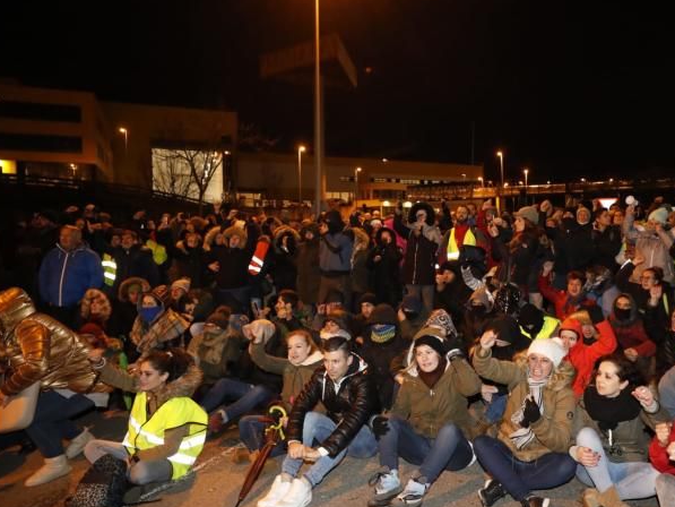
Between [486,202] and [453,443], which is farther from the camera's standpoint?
[486,202]

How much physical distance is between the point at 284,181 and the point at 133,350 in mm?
55039

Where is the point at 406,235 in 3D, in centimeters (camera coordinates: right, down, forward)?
(134, -33, 1066)

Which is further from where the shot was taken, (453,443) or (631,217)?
(631,217)

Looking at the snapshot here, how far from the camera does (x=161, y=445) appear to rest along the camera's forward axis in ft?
15.3

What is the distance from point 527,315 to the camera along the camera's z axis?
565cm

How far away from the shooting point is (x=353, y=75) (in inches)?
1709

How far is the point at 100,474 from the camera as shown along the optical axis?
4473 millimetres

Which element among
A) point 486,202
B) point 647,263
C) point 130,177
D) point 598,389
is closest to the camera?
point 598,389

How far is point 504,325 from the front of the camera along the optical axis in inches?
195

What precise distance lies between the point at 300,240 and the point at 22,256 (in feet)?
14.3

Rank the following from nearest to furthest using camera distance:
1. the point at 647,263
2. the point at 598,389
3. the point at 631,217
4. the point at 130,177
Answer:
the point at 598,389 → the point at 647,263 → the point at 631,217 → the point at 130,177

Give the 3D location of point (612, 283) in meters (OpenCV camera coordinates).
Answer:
(3.45, 0.38, 6.63)

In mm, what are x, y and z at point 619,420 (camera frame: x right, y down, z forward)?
(2043, 1216, 3806)

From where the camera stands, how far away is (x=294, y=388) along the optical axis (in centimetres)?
527

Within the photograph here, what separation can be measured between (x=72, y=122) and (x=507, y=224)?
53.1 metres

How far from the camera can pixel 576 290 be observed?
6.39 meters

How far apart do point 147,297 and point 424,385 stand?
165 inches

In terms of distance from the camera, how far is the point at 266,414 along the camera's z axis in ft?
18.1

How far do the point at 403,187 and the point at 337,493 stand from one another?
64.8 meters

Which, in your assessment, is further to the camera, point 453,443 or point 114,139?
point 114,139

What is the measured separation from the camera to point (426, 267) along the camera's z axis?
8318 mm

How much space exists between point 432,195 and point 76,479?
27056 millimetres
